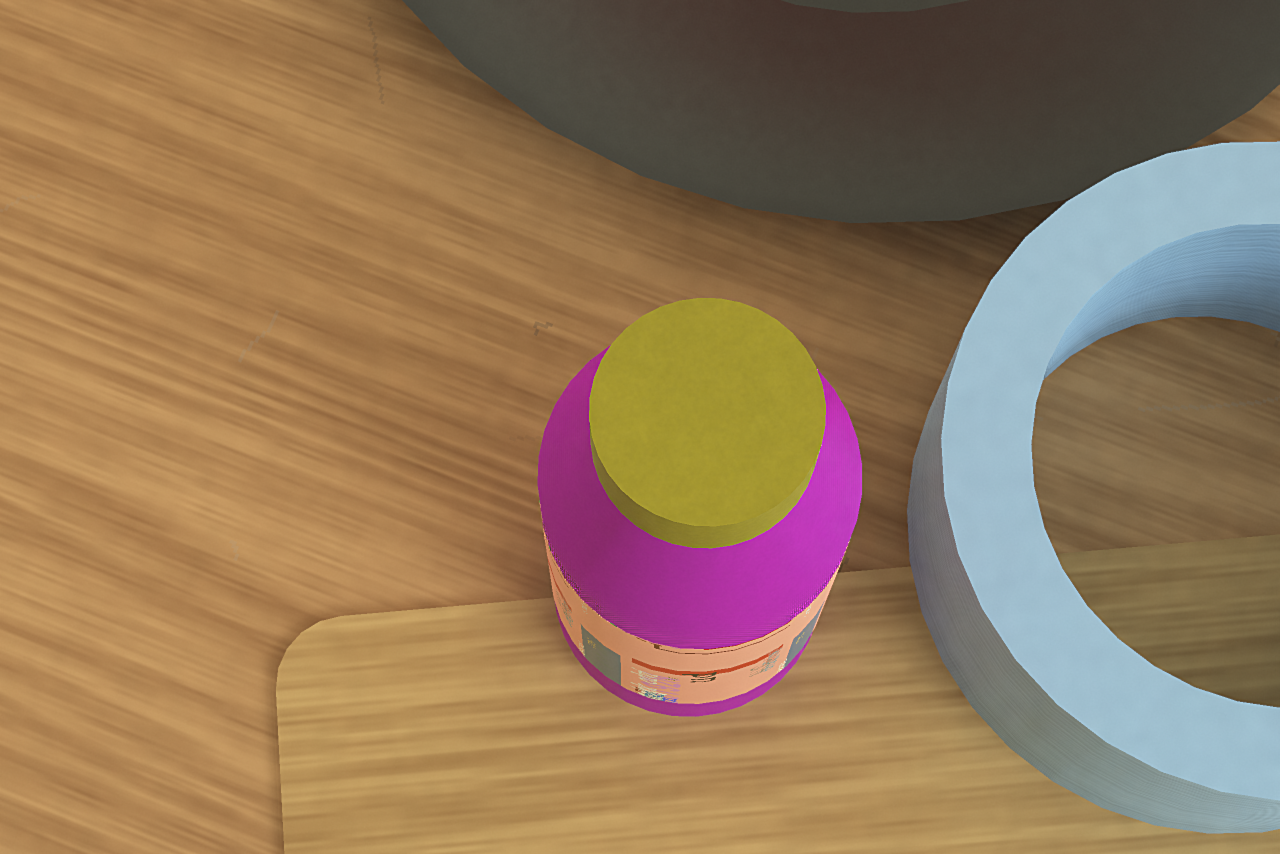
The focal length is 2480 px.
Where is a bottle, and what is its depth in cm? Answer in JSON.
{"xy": [696, 506], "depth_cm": 31.1}
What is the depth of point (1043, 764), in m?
0.41
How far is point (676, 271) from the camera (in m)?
0.44
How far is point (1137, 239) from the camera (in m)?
0.39
